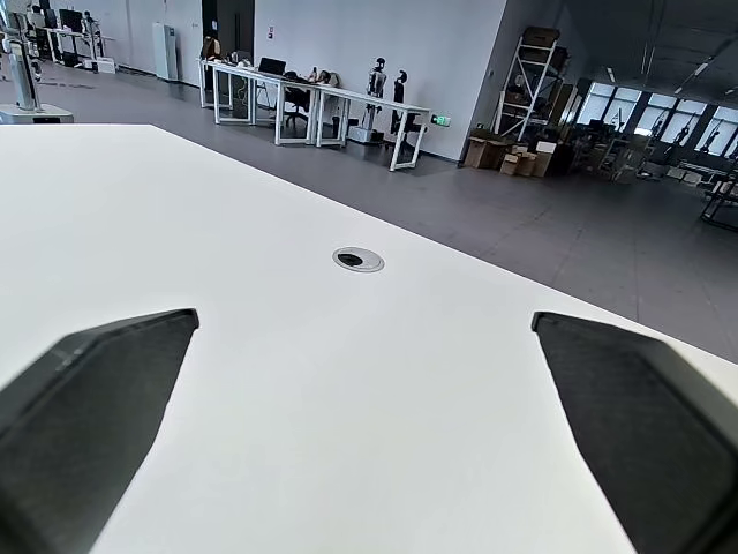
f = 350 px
- pixel <418, 513> or pixel <358, 264> nearer camera: Pixel <418, 513>
- camera depth of pixel <423, 389>: 24cm
- camera-to-pixel <197, 164> distance: 59cm
- far object pixel <457, 305> vs pixel <520, 466>: Pixel <457, 305>
- est. distance pixel <197, 164> to pixel <520, 466>: 63cm
- pixel <78, 339> depth from viewpoint: 6cm
